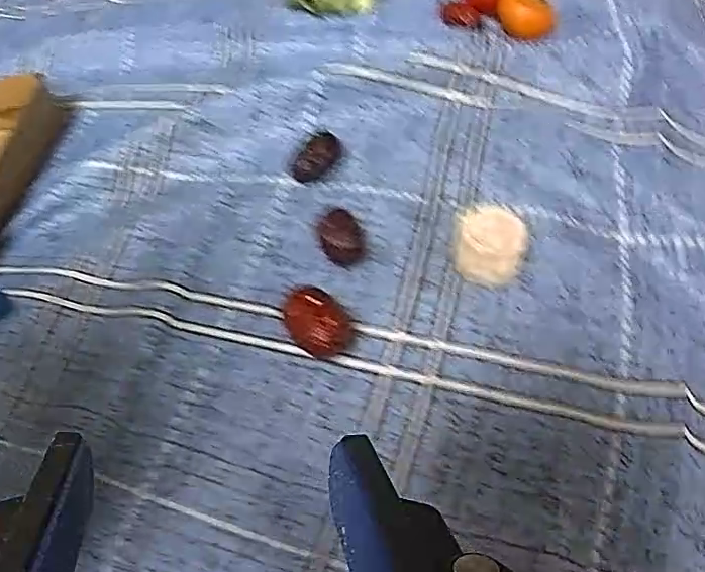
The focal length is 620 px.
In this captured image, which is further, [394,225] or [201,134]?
[201,134]

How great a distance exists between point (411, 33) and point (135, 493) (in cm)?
28.8

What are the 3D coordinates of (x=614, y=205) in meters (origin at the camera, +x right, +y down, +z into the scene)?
(0.116, -0.034, 0.253)

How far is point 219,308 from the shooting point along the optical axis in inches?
9.86

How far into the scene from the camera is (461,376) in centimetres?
22.1

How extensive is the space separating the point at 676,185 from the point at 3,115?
39.1cm

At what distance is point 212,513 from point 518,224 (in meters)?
0.154

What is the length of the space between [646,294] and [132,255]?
224 mm

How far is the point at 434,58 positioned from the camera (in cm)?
32.6

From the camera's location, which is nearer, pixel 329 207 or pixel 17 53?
pixel 329 207

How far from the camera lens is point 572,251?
24.5 centimetres

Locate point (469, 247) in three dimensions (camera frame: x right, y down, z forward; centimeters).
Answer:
(4.5, -1.4, 23.3)

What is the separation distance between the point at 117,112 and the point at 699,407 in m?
0.341

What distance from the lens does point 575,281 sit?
237 mm

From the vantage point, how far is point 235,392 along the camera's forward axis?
227 millimetres

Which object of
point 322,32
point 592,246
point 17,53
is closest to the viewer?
point 592,246

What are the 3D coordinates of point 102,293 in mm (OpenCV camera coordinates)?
(-111, 3, 262)

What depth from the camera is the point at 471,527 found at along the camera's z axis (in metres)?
0.187

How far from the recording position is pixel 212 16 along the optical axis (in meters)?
0.393

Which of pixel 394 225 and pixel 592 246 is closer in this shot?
pixel 592 246

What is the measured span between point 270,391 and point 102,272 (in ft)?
0.345

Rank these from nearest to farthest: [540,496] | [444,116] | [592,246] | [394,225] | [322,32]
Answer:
1. [540,496]
2. [592,246]
3. [394,225]
4. [444,116]
5. [322,32]

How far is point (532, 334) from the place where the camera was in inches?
8.93
